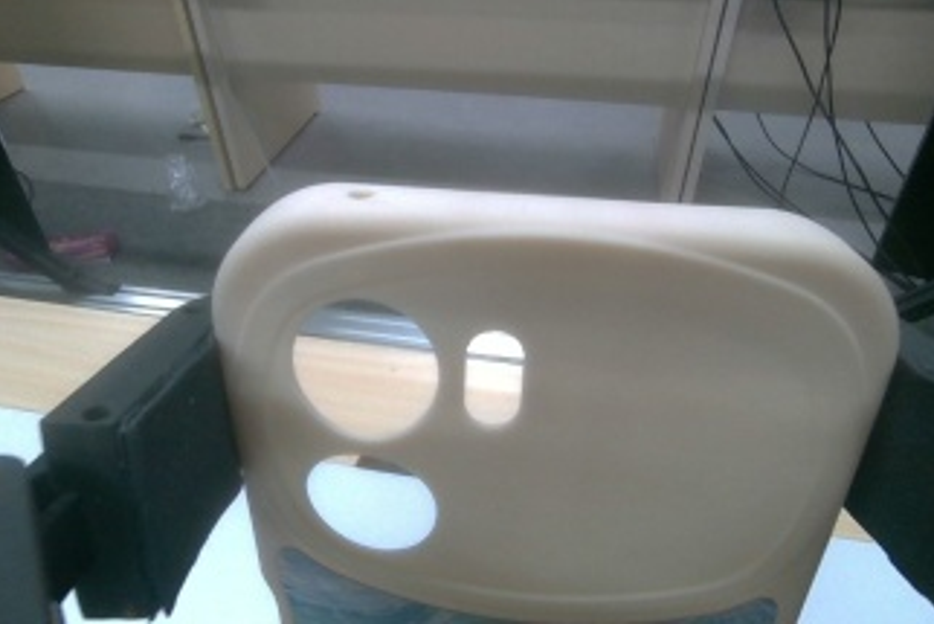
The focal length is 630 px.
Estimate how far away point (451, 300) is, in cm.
7.2
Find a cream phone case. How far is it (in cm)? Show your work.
Location: (561, 407)
Opposite edges: (233, 403), (877, 403)
Span in pixels = 877 − 233 = 644 px
Actual span ≈ 7.9 cm
Distance = focal length × actual span / span in pixels = 630 × 7.9 / 644 = 7.7 cm
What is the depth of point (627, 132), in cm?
209.3
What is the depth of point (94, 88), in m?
2.370
